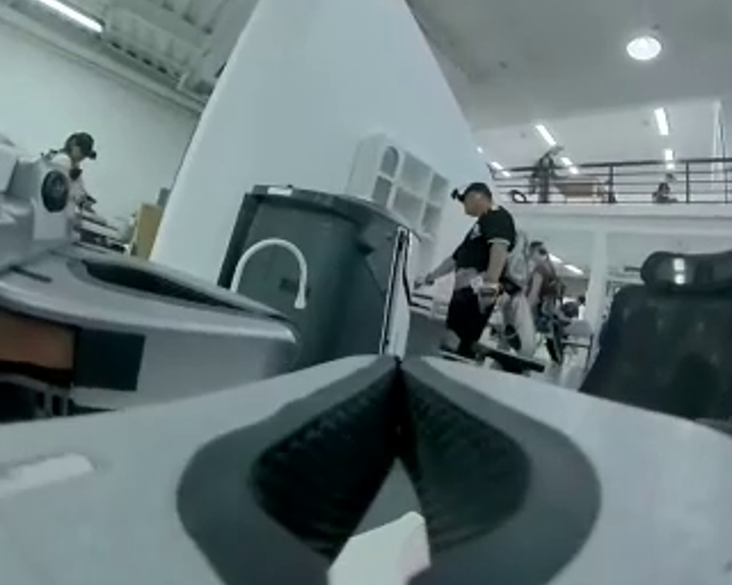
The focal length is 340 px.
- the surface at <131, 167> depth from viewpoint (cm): 372.9
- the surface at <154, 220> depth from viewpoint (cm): 209.8
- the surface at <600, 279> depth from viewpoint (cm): 478.9
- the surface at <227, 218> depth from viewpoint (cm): 132.5
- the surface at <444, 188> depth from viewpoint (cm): 312.1
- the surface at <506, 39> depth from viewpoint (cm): 468.1
